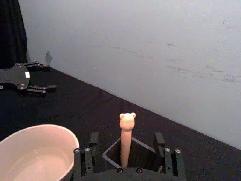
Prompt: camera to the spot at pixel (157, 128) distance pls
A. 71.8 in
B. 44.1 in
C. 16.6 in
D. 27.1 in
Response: C.

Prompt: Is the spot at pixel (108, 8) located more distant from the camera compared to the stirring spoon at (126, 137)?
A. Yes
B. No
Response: A.

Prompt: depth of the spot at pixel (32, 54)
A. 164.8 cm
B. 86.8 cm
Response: B.

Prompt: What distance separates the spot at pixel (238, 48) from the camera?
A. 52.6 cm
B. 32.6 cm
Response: B.

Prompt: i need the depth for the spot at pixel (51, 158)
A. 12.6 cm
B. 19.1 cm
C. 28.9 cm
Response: C.

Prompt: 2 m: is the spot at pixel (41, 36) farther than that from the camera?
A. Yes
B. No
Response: B.

